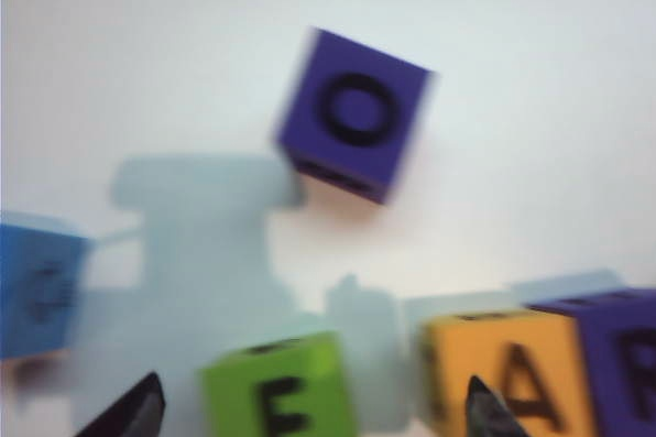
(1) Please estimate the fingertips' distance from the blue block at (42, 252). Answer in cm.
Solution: approx. 17 centimetres
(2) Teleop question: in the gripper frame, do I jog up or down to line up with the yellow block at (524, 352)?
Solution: down
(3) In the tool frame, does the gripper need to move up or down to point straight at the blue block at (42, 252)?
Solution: down
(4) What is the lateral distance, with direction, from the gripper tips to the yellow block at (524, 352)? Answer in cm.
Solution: 7 centimetres right
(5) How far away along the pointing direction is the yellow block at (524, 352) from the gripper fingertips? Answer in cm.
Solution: approx. 7 centimetres
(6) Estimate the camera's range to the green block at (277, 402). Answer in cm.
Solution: approx. 17 centimetres
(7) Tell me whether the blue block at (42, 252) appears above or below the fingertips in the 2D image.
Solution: above
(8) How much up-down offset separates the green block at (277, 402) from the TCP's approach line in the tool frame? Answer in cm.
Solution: 7 centimetres down
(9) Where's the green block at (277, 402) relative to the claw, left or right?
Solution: left
